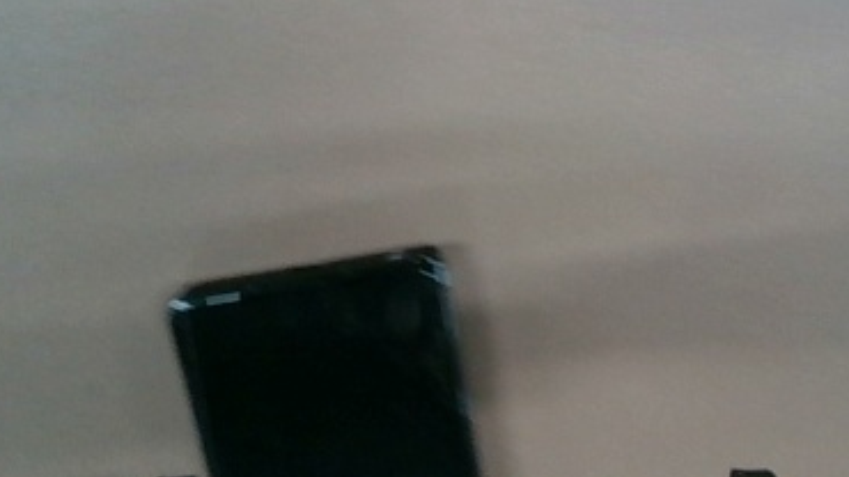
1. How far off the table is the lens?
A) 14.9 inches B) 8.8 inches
B)
